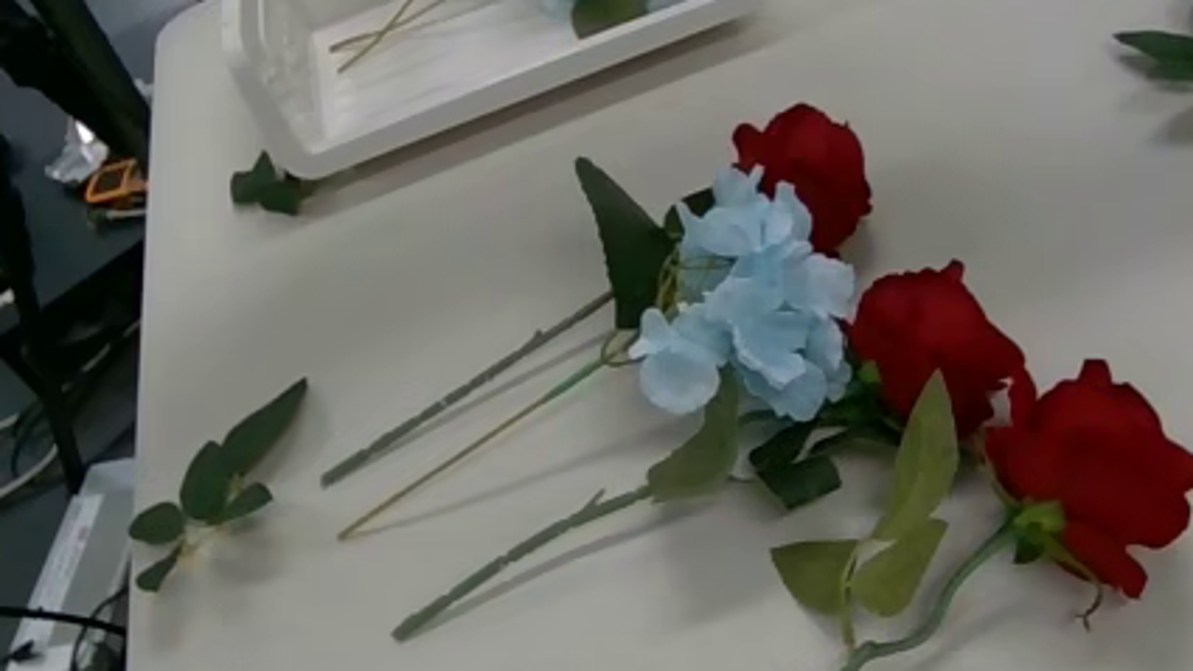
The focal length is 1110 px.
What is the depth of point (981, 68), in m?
0.686
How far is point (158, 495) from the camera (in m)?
0.619
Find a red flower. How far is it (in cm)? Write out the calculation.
Position in the image: (908, 332)
Endpoints: (885, 278), (983, 421)
Size in the image = √((983 - 885)² + (421 - 278)²) = 173 px
Actual size ≈ 7.7 cm
Distance from the camera = focal length × actual size / size in the image = 1110 × 7.7 / 173 = 49.4 cm
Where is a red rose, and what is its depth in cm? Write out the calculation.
Position in the image: (1110, 464)
Endpoints: (1016, 386), (1171, 541)
Size in the image = √((1171 - 1016)² + (541 - 386)²) = 219 px
Actual size ≈ 7.9 cm
Distance from the camera = focal length × actual size / size in the image = 1110 × 7.9 / 219 = 40.0 cm
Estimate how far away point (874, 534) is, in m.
0.445
